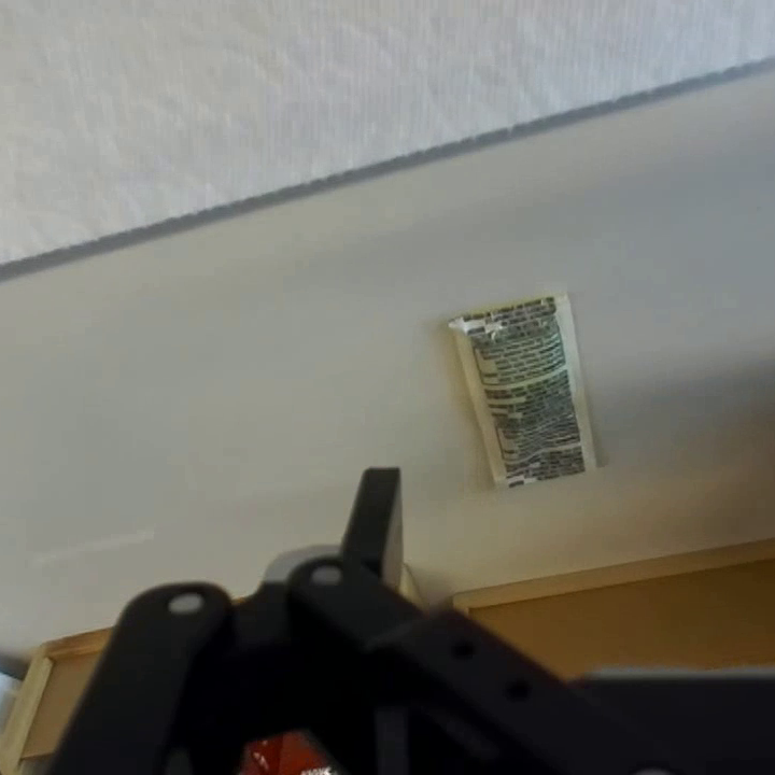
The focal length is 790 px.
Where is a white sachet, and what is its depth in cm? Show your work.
Pixel: (525, 392)
Edge pixels: (473, 404), (581, 380)
Size in the image = √((581 - 473)² + (404 - 380)²) = 111 px
Physical size ≈ 3.6 cm
Distance = focal length × physical size / size in the image = 790 × 3.6 / 111 = 25.6 cm
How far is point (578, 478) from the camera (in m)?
0.293
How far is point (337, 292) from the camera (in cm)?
22.9
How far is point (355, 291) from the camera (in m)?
0.229
